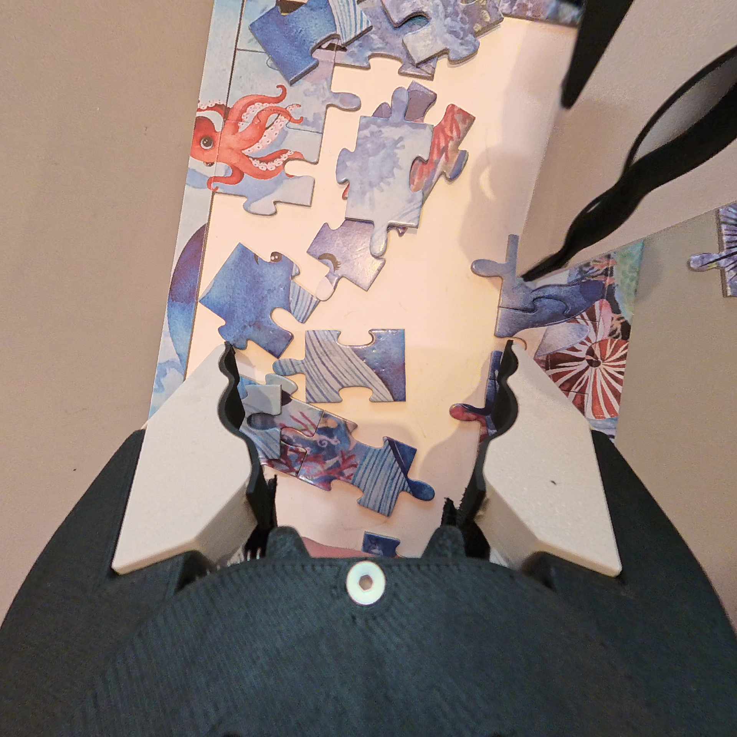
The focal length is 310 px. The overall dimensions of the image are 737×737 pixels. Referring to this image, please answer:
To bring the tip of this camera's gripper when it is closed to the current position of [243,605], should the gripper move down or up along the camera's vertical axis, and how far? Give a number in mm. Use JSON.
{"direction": "down", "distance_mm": 51}

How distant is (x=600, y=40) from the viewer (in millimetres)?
68

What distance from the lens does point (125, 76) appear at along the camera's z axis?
145 mm

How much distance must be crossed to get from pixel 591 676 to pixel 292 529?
4.9cm

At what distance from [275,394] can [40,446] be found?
11.2 cm

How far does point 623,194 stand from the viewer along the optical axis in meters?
0.10

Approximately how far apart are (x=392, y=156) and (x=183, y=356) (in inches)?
5.32

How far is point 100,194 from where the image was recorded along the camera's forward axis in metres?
0.14

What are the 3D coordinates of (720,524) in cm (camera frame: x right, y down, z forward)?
(16.2, 7.2, 14.3)

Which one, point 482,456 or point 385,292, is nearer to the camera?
point 482,456

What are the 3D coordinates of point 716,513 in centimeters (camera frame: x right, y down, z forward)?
(16.1, 6.7, 14.3)

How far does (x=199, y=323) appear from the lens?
14.5cm

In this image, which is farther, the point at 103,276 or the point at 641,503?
the point at 103,276

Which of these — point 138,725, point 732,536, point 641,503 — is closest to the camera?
point 138,725

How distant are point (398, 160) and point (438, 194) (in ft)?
0.08

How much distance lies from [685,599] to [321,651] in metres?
0.06

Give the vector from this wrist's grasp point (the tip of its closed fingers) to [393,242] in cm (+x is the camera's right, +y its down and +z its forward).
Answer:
(1.2, -4.4, -0.7)

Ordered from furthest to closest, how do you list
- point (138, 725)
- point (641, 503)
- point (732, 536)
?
point (732, 536) → point (641, 503) → point (138, 725)

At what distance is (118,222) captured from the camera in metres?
0.14

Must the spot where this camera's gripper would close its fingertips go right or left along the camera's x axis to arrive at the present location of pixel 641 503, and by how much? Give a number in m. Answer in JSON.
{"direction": "right", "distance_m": 0.057}

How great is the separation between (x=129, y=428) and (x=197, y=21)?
0.19m

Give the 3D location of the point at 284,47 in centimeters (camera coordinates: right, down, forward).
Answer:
(-3.9, -15.0, 14.4)

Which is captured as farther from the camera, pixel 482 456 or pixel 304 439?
pixel 304 439

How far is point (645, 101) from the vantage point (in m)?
0.07

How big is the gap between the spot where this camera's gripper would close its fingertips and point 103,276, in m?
0.13

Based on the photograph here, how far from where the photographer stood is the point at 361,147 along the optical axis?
0.14 metres

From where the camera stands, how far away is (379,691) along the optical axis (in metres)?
0.04
